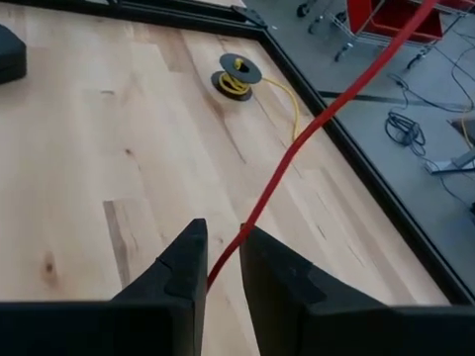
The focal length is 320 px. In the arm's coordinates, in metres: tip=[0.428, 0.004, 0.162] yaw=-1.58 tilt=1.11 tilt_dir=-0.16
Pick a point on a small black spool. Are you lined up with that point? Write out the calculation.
Small black spool: at (246, 74)
Going straight down, the gripper lands at: (143, 354)
Error right in the picture ≈ 0.104 m
Error up in the picture ≈ 0.360 m
Picture right, in the arm's axes = (cos(yaw), sin(yaw)) = (cos(-1.58), sin(-1.58)) = (-0.009, -1.000)
Picture up, in the arm's axes = (-sin(yaw), cos(yaw)) = (1.000, -0.009)
Move = error right × picture right + error up × picture up = 0.104 × (-0.009, -1.000) + 0.360 × (1.000, -0.009) = (0.359, -0.107) m
Goal = tip + move = (0.428, 0.004) + (0.359, -0.107) = (0.787, -0.103) m
Distance to move = √(0.359² + (-0.107)²) = 0.375 m
Lined up (within 0.02 m)? 0.375 ≥ 0.02, so no
